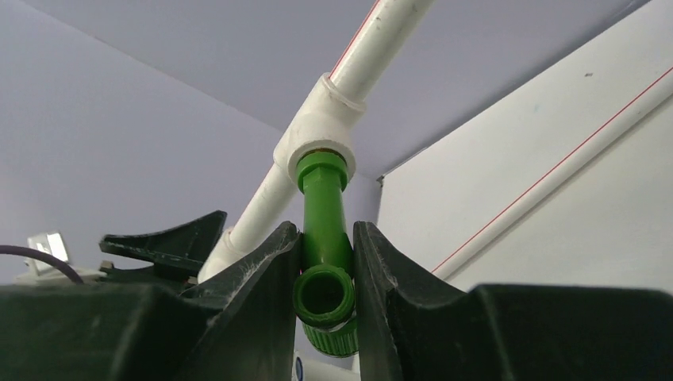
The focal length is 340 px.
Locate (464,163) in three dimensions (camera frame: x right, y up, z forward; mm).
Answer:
(260, 50, 680)

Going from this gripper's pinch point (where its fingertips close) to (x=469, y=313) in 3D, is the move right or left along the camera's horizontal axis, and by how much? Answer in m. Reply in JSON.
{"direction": "right", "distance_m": 0.016}

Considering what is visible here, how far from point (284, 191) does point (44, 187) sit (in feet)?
1.97

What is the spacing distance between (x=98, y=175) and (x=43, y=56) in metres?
0.28

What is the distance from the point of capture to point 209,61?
755 mm

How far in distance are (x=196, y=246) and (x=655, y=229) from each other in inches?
19.00

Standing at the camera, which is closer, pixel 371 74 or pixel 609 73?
pixel 371 74

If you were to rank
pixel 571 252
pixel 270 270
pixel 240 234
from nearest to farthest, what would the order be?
pixel 270 270, pixel 240 234, pixel 571 252

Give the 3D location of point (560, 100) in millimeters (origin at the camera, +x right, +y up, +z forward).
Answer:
(360, 141, 539)

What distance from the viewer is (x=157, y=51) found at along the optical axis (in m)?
0.76

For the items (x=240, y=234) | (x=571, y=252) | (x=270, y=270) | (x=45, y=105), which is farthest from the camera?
(x=45, y=105)

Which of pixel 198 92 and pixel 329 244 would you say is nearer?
pixel 329 244

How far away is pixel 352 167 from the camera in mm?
182

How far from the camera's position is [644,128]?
1.353 ft

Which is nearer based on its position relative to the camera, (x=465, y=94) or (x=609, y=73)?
(x=609, y=73)

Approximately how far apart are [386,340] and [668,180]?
0.47 meters

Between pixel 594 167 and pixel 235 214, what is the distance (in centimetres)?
64.5

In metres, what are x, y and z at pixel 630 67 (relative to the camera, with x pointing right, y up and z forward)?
(0.402, 0.164, 0.459)

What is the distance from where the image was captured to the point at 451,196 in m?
0.67

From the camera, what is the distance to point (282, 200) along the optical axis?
239mm

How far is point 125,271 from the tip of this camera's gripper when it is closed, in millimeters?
267

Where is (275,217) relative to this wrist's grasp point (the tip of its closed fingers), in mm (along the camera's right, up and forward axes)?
(-40, -2, 100)

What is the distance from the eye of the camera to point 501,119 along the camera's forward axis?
64.3 centimetres

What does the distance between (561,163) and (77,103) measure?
86.8cm

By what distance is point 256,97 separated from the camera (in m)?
0.82

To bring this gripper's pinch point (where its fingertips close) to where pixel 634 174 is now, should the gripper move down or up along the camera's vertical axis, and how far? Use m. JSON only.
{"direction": "up", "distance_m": 0.036}

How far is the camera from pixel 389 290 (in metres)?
0.07
